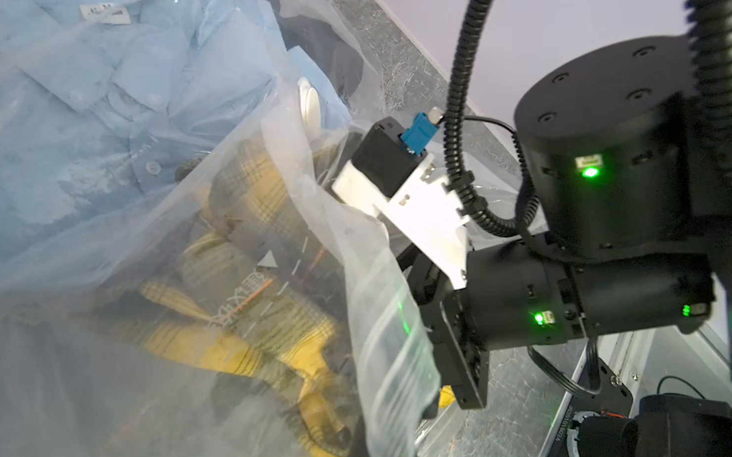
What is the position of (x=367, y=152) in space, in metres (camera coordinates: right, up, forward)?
(0.001, 0.035, 0.168)

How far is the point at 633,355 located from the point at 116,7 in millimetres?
678

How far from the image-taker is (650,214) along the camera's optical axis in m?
0.11

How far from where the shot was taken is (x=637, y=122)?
95 millimetres

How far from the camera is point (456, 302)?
170mm

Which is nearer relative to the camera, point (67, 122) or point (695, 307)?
point (695, 307)

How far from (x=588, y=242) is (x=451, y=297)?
0.07 m

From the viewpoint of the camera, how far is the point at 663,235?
115 mm

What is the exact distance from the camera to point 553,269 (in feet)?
0.49

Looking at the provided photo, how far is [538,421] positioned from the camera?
358 mm

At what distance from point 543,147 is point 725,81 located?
4.3 cm

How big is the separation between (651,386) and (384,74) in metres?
0.54

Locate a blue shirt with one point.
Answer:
[46,128]

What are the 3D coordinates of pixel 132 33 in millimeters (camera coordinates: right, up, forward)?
(-197, 154, 290)

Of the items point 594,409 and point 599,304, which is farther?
point 594,409

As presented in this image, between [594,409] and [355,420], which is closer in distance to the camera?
[355,420]

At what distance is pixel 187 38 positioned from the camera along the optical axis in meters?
0.30

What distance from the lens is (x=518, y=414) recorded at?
13.87 inches
